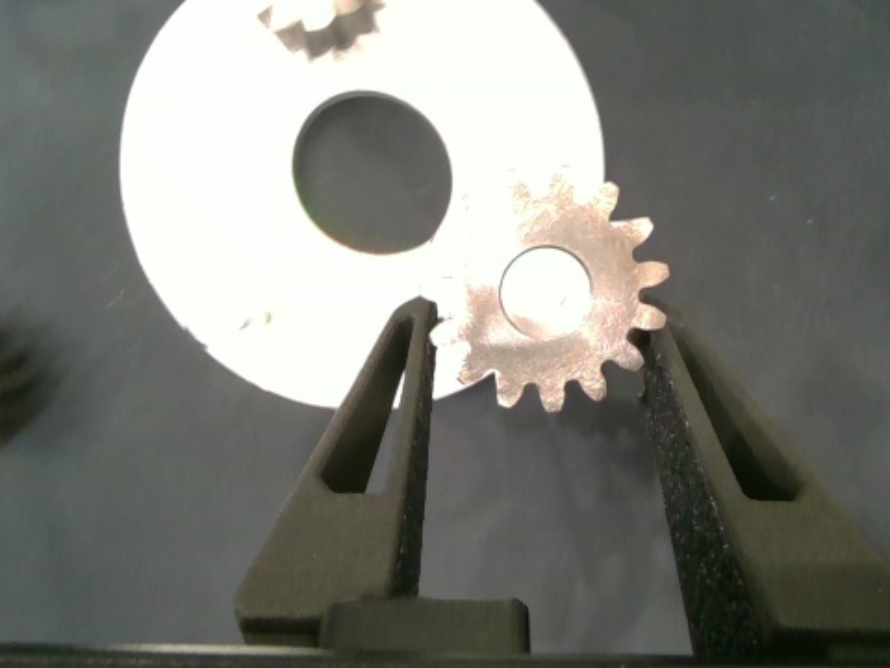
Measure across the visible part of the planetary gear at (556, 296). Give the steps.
Physical size ≈ 4.2 cm
Opposite edges: (500, 401), (616, 188)
Size in pixels = √((616 − 500)² + (401 − 188)²) = 243 px
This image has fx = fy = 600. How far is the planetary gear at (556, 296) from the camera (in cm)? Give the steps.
Depth = focal length × physical size ÷ size in pixels = 600 × 4.2 ÷ 243 = 10.4 cm
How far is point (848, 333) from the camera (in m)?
0.208
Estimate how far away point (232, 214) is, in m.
0.175
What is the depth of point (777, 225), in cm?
20.1
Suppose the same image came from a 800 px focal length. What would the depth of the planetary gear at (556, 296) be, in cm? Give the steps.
Depth = focal length × physical size ÷ size in pixels = 800 × 4.2 ÷ 243 = 13.8 cm
